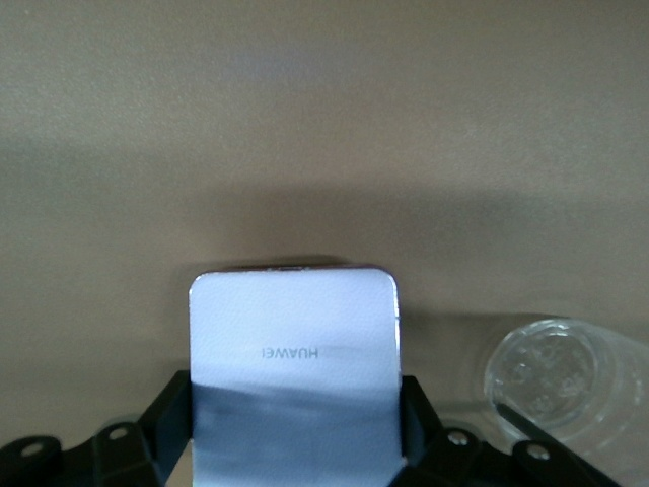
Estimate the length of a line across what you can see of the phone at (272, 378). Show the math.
Physical size ≈ 7.2 cm
Endpoints: (192, 380), (400, 375)
Size in pixels = sqrt((400 - 192)^2 + (380 - 375)^2) = 208 px
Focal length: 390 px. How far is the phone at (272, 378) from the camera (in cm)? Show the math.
Depth = focal length * physical size / size in pixels = 390 * 7.2 / 208 = 13.5 cm
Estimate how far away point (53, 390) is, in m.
0.16
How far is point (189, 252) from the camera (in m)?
0.15
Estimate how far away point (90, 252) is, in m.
0.15
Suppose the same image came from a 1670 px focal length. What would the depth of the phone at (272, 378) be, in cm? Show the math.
Depth = focal length * physical size / size in pixels = 1670 * 7.2 / 208 = 57.8 cm
